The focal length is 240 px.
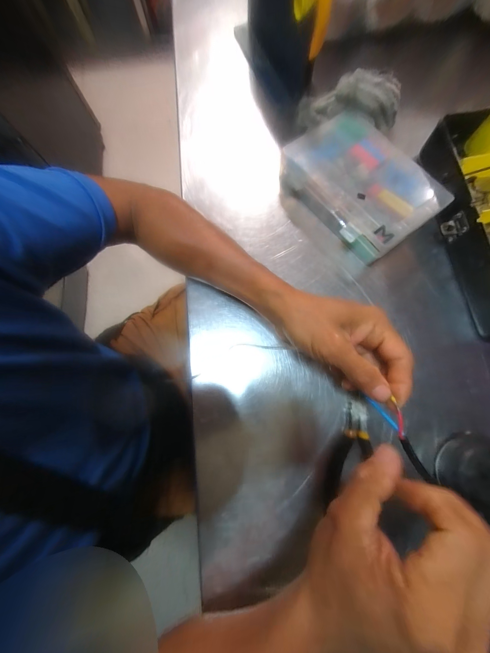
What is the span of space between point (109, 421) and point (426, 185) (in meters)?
0.517

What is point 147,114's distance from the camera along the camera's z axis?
46.29 inches

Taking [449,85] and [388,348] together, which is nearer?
[388,348]

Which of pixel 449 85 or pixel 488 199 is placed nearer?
pixel 488 199

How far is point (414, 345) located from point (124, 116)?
163.8cm

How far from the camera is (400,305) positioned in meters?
0.310

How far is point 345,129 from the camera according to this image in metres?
0.317

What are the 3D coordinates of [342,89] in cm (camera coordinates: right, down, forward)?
(13.3, -32.5, 32.4)

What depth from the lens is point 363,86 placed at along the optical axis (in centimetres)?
32.0

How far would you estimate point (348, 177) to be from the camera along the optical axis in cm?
30.7

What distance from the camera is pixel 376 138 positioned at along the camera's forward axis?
0.317m

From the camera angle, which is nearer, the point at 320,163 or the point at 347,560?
the point at 347,560

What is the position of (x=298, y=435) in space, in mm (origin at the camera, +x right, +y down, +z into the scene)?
(62, 127, 275)

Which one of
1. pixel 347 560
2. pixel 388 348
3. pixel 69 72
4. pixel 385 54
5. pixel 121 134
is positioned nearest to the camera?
pixel 347 560

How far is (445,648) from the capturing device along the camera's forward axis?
10.4 centimetres

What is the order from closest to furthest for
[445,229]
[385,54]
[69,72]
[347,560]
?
[347,560]
[445,229]
[385,54]
[69,72]

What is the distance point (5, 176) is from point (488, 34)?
71.4 cm

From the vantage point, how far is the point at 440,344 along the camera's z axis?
0.971ft

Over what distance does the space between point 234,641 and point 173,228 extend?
0.368 m

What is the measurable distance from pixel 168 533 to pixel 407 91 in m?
1.299

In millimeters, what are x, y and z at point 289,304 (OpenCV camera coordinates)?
(42, -20, 219)

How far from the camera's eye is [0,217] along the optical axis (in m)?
0.177

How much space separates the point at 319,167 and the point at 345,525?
0.375 meters
